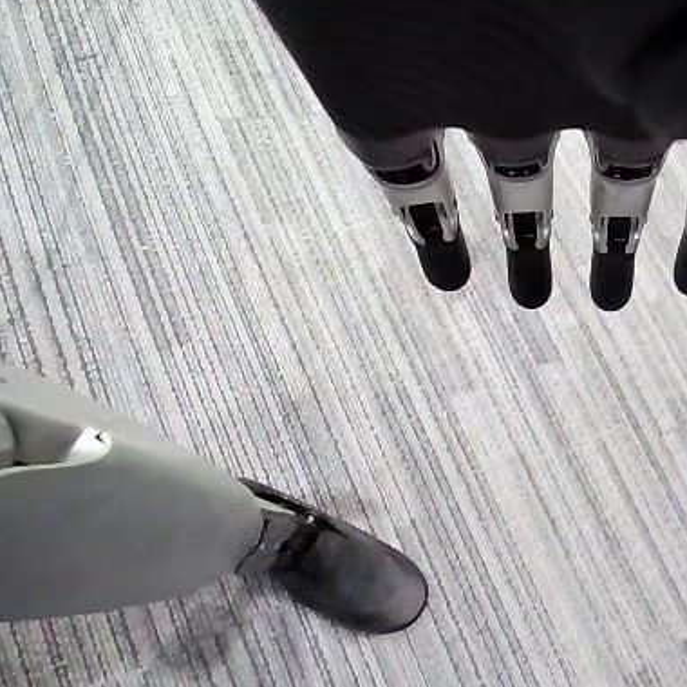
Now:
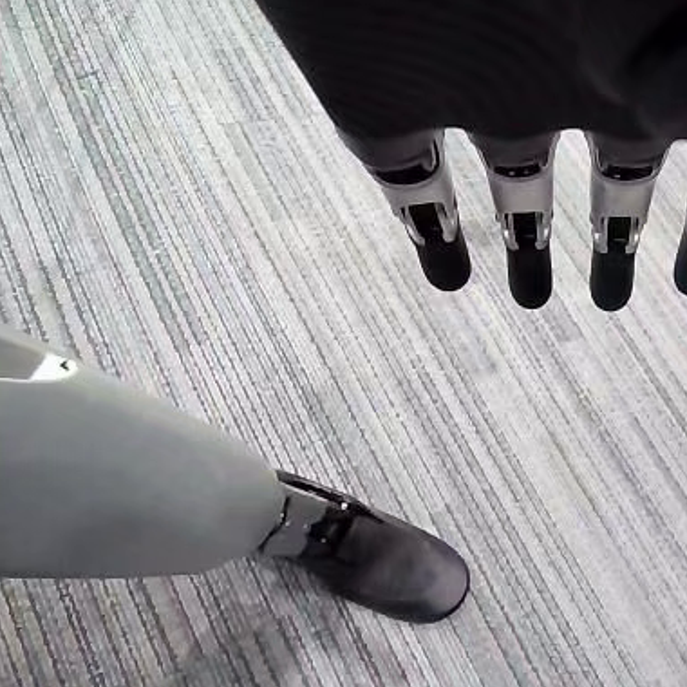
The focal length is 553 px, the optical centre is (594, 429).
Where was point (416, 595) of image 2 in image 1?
[375, 608]
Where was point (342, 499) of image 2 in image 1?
[310, 512]
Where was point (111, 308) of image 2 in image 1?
[95, 302]
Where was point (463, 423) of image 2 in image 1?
[435, 440]
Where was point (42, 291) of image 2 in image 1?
[28, 282]
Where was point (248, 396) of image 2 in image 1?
[226, 401]
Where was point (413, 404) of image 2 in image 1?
[387, 417]
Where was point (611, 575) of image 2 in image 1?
[565, 597]
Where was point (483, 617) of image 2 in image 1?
[438, 631]
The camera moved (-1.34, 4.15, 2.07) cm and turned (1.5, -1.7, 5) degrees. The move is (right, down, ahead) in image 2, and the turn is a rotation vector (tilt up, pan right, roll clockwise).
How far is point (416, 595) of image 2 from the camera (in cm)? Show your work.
In image 1: (375, 608)
Lens distortion: small
Corrected for the turn = (375, 608) rotated by (-1.5, 1.7, -5) degrees = (409, 640)
Shift in y = 640 - 595 = 45 px
Pixels from centre = 640 - 429 = 211 px
Depth = (focal length * move down - pixels from centre * move ahead) / shift = (553 * 4.15 - 211 * 2.07) / 45 = (2294.95 - 436.77) / 45 = 1858.18 / 45 = 41.3 cm
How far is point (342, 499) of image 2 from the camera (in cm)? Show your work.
In image 1: (310, 512)
Lens distortion: small
Corrected for the turn = (310, 512) rotated by (-1.5, 1.7, -5) degrees = (338, 549)
Shift in y = 549 - 499 = 50 px
Pixels from centre = 549 - 429 = 120 px
Depth = (focal length * move down - pixels from centre * move ahead) / shift = (553 * 4.15 - 120 * 2.07) / 50 = (2294.95 - 248.4) / 50 = 2046.55 / 50 = 40.9 cm
